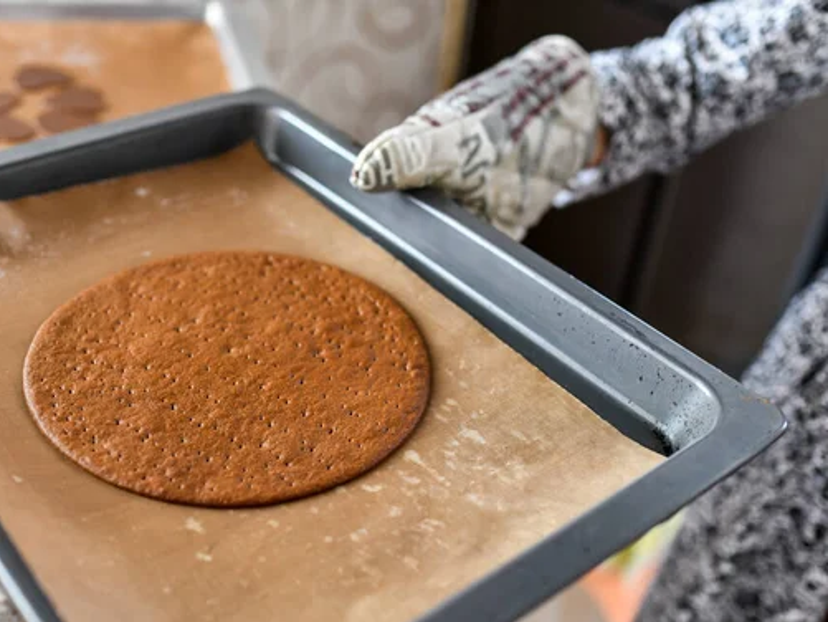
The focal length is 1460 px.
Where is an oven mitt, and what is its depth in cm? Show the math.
Pixel: (496, 136)
Edges: (361, 189), (595, 93)
Span in pixels = √((595 − 361)² + (189 − 93)²) = 253 px
Real span ≈ 16.0 cm
Depth = focal length × real span / span in pixels = 1460 × 16.0 / 253 = 92.3 cm
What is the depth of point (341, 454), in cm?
77.9
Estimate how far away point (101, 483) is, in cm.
76.0
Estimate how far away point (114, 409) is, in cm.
79.3
